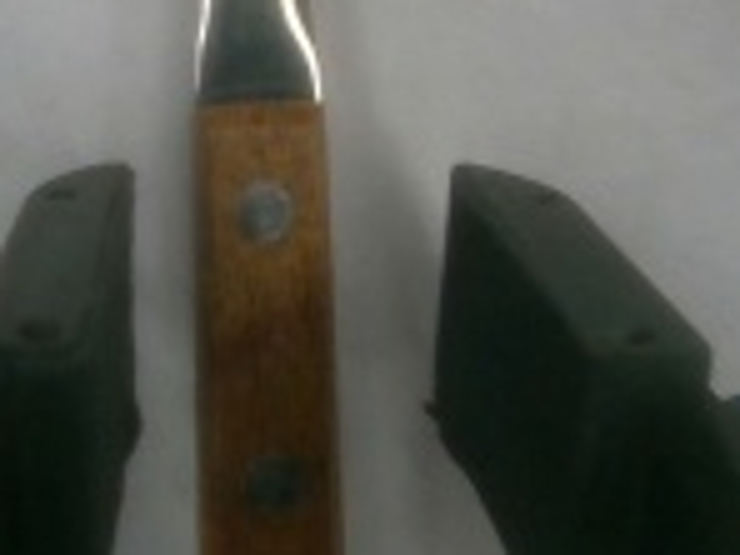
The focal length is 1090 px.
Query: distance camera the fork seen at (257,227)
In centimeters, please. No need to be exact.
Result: 11 cm
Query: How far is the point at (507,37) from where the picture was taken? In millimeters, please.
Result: 120 mm
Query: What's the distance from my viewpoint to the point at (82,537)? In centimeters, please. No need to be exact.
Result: 7 cm
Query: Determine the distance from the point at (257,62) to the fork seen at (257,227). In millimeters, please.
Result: 17 mm
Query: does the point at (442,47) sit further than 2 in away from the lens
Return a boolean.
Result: true
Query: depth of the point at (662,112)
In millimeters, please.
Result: 123 mm
